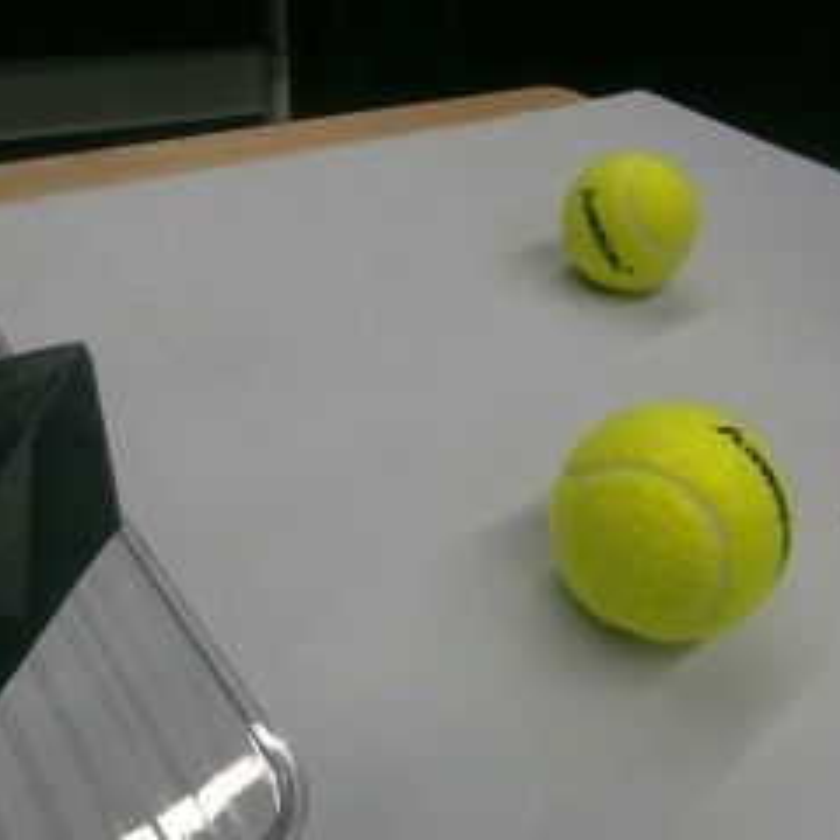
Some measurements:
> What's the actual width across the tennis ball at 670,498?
0.062 meters
